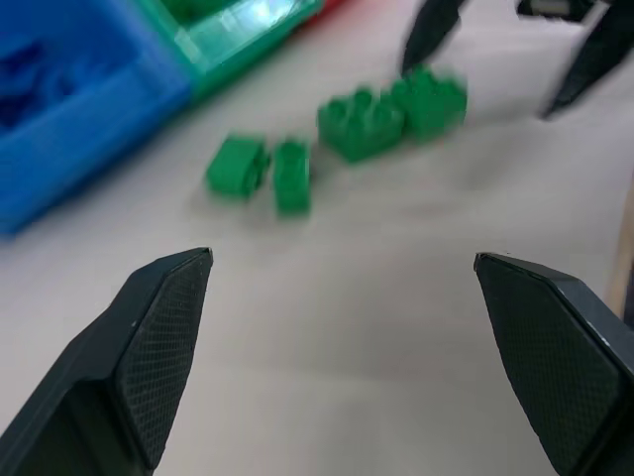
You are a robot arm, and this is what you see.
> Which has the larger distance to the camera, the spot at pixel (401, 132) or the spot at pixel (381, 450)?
The spot at pixel (401, 132).
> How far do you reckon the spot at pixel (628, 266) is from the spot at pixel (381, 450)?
About 0.114 m.
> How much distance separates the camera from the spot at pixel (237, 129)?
About 0.226 m.
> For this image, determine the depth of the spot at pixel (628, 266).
About 0.142 m.
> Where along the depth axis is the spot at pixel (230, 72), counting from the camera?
About 0.231 m.
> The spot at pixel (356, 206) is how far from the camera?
About 0.181 m.
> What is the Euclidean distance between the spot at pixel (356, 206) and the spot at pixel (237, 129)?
About 0.093 m.
